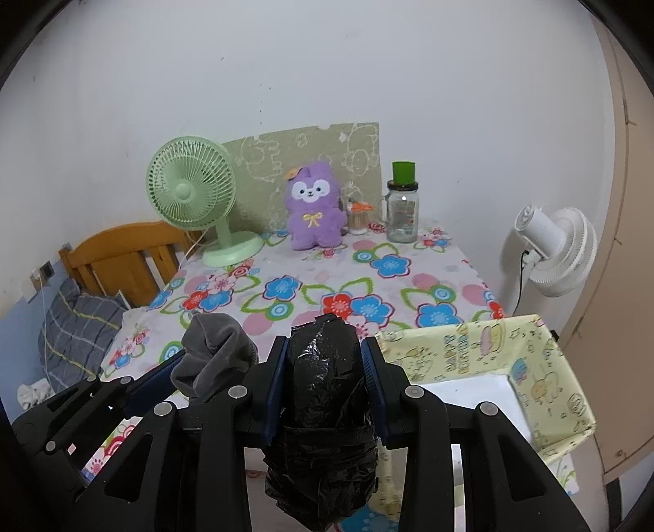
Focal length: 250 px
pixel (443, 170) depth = 60 cm
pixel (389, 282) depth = 45 cm
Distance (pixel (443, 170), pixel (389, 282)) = 40 cm
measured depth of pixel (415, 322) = 36 cm
